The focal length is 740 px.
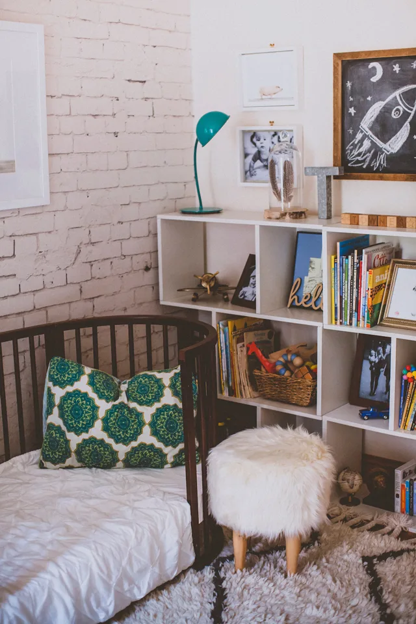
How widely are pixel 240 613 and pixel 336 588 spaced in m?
0.30

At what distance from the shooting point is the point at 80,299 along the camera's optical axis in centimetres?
279

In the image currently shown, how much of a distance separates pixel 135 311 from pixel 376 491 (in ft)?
3.82

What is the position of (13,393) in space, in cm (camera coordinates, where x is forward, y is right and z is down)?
(258, -67, 28)

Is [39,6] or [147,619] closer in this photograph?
[147,619]

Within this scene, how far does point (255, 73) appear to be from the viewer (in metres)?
2.91

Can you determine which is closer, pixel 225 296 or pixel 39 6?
pixel 39 6

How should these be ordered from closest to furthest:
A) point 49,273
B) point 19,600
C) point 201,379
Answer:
point 19,600
point 201,379
point 49,273

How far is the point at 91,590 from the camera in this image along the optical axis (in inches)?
77.0

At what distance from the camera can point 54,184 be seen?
2.63 meters

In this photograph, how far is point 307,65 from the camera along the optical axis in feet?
9.13

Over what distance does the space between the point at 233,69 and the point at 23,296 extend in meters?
1.24

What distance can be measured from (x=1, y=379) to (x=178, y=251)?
997 mm

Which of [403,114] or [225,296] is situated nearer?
[403,114]

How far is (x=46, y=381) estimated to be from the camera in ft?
8.09

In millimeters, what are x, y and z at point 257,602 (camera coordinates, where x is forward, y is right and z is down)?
(2133, 141, 831)

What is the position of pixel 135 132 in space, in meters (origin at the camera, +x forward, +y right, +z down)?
(2.92, -0.28, -0.70)

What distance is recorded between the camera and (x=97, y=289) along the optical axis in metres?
2.85

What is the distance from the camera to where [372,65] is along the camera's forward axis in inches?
102

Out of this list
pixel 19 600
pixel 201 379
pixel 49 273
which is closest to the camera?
pixel 19 600

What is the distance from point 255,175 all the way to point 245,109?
264 mm

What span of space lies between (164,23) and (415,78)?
1062 millimetres

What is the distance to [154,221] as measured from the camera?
3.05 m
